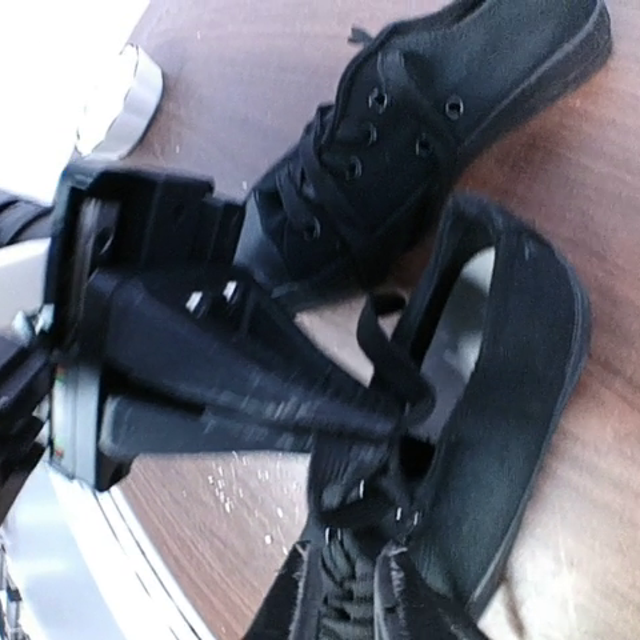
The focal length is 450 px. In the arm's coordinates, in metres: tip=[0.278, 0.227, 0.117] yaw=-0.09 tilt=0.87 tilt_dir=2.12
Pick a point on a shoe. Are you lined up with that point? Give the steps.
Shoe: at (456, 76)
Spot straight below the gripper: (453, 512)
Offset right in the picture: about 0.023 m
Offset up in the picture: about 0.161 m
Picture right, in the arm's axes = (cos(yaw), sin(yaw)) = (cos(-0.09), sin(-0.09)) = (0.996, -0.090)
Picture up, in the arm's axes = (-sin(yaw), cos(yaw)) = (0.090, 0.996)
Move = offset right * picture right + offset up * picture up = 0.023 * (0.996, -0.090) + 0.161 * (0.090, 0.996) = (0.037, 0.158) m
New position = tip + move = (0.278, 0.227) + (0.037, 0.158) = (0.315, 0.385) m
Length of the move = sqrt(0.037^2 + 0.158^2) = 0.162 m
Lined up (within 0.02 m)? 0.162 >= 0.02, so no
